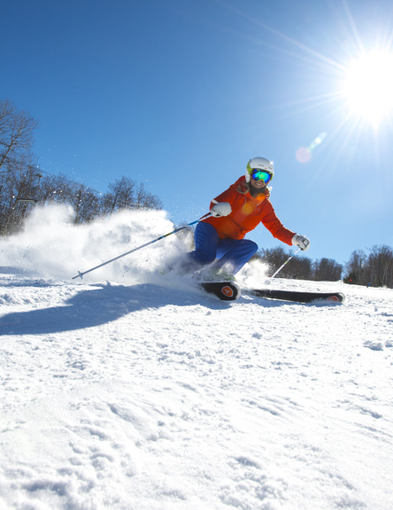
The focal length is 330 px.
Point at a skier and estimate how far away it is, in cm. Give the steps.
Position in the image: (239, 223)
Edges: (196, 269), (273, 170)
Size in pixels = √((273 − 196)² + (269 − 170)²) = 125 px
Real size ≈ 105.6 cm
Distance from the camera = focal length × real size / size in pixels = 330 × 105.6 / 125 = 278.8 cm
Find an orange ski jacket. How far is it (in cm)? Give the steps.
Position in the image: (247, 214)
Edges: (211, 202), (294, 232)
Size in pixels = √((294 − 211)² + (232 − 202)²) = 88 px
Real size ≈ 75.6 cm
Distance from the camera = focal length × real size / size in pixels = 330 × 75.6 / 88 = 283.5 cm
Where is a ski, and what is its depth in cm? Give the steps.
Position in the image: (298, 296)
Edges: (247, 292), (344, 298)
Size in pixels = √((344 − 247)² + (298 − 292)²) = 97 px
Real size ≈ 76.6 cm
Distance from the camera = focal length × real size / size in pixels = 330 × 76.6 / 97 = 260.6 cm
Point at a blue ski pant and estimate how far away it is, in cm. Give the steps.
Position in the image: (220, 249)
Edges: (195, 243), (250, 257)
Size in pixels = √((250 − 195)² + (257 − 243)²) = 57 px
Real size ≈ 48.0 cm
Distance from the camera = focal length × real size / size in pixels = 330 × 48.0 / 57 = 277.9 cm
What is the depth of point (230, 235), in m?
2.81
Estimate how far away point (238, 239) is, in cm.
281.7
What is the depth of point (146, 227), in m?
3.12
